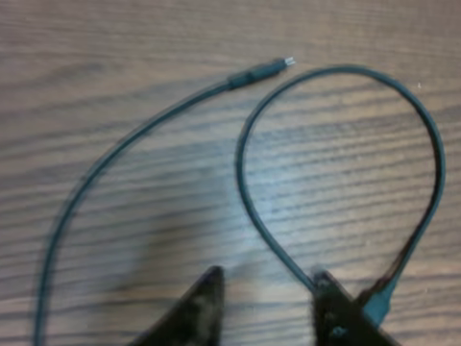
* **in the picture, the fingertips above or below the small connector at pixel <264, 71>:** below
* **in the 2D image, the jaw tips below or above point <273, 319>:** above
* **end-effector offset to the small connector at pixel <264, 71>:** 0 cm left, 4 cm up, 12 cm forward
